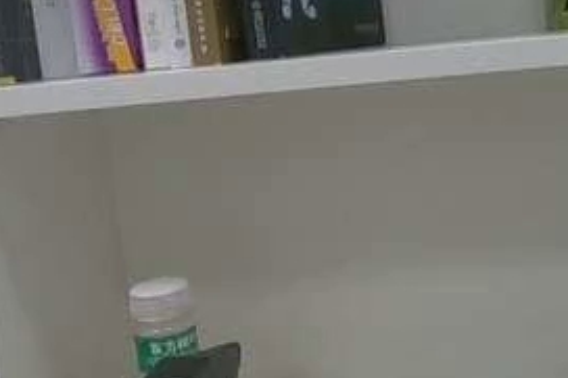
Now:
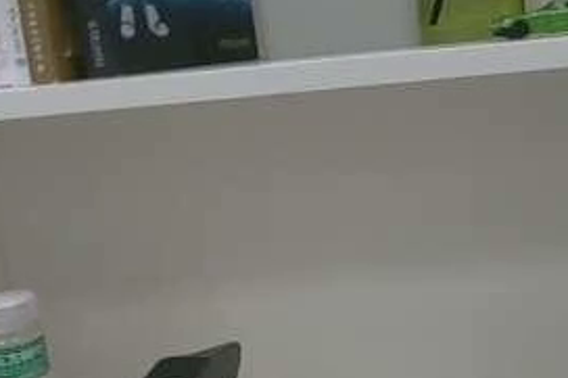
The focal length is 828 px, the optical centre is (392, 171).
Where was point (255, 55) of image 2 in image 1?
[383, 40]
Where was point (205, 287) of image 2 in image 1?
[322, 277]
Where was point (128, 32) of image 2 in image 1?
[287, 13]
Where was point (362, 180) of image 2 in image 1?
[484, 168]
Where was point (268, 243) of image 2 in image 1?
[387, 232]
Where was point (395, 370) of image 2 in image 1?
[513, 361]
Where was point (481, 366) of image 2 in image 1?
out of view
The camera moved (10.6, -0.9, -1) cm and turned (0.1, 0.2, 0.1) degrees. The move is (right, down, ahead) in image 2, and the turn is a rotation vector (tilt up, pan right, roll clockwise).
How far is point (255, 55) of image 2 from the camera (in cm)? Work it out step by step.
In image 1: (383, 40)
Lens distortion: small
With the camera's turn undone = (383, 40) rotated by (-0.1, -0.2, -0.1) degrees = (380, 41)
Shift in x = 380 − 255 = 125 px
Pixels from centre = 380 − 392 = -12 px
Depth = (focal length × move right − pixels from centre × move ahead) ÷ shift = (828 × 10.6 − (-12) × (-1)) ÷ 125 = (8776.8 − 12) ÷ 125 = 8764.8 ÷ 125 = 70.1 cm
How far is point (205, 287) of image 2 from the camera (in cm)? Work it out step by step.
In image 1: (322, 277)
Lens distortion: small
With the camera's turn undone = (322, 277) rotated by (-0.1, -0.2, -0.1) degrees = (319, 279)
Shift in x = 319 − 205 = 114 px
Pixels from centre = 319 − 392 = -73 px
Depth = (focal length × move right − pixels from centre × move ahead) ÷ shift = (828 × 10.6 − (-73) × (-1)) ÷ 114 = (8776.8 − 73) ÷ 114 = 8703.8 ÷ 114 = 76.3 cm
